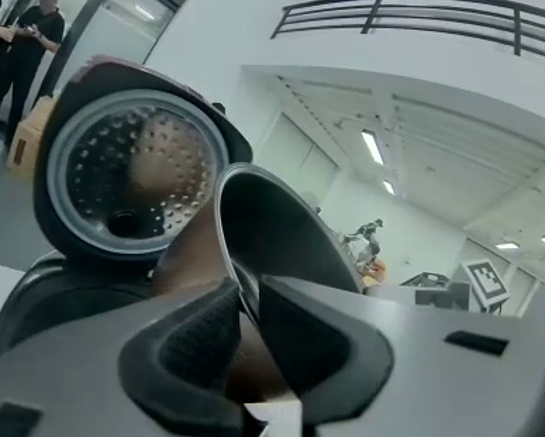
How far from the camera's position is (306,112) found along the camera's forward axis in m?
3.90

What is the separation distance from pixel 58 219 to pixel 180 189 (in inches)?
6.45

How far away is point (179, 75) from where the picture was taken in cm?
218.1

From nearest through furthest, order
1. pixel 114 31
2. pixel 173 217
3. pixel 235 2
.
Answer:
pixel 173 217
pixel 114 31
pixel 235 2

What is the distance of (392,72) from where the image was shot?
4.528 ft

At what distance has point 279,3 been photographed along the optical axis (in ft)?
7.53

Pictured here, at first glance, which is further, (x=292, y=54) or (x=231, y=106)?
(x=231, y=106)

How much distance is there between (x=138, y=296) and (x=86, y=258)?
0.09 metres

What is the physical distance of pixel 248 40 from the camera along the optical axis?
2.42 meters

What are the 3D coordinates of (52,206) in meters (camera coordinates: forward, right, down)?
(0.173, -0.250, 0.000)

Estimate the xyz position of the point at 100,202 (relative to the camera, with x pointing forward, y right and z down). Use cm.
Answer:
(21.8, -21.3, -1.1)

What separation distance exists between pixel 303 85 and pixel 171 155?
3.35 metres

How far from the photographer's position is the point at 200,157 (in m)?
0.26

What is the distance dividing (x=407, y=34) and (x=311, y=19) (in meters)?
1.36

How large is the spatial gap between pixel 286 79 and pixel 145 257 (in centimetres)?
354.2

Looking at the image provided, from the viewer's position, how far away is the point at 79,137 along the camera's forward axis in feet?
0.52

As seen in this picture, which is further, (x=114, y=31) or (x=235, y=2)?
(x=235, y=2)

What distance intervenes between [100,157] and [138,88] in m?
0.09

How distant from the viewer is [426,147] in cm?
267.3

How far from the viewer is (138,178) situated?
0.23m

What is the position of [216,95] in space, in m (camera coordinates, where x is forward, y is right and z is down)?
(2.639, -0.791, -1.755)

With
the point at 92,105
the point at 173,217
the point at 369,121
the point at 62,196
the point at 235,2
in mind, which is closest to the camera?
the point at 92,105

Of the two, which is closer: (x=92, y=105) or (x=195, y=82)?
(x=92, y=105)
